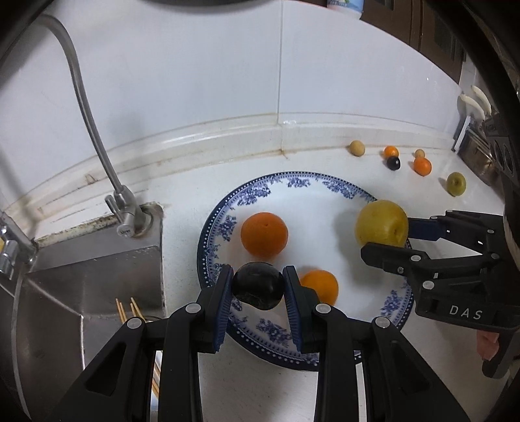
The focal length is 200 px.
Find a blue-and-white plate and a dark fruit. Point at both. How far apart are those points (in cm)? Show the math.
Blue-and-white plate: at (318, 207), depth ≈ 21.7 cm
Dark fruit: at (259, 286), depth ≈ 10.6 cm
Difference in the image plane ≈ 8.5 cm
Depth difference = 21.7 − 10.6 = 11.1 cm
Distance = √(difference in the image plane² + depth difference²) = √(8.5² + 11.1²) = 14.0 cm
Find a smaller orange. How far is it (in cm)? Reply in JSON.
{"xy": [421, 164], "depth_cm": 27.5}
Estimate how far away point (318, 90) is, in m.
0.248
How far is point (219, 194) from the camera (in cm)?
23.8
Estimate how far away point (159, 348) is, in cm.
6.4
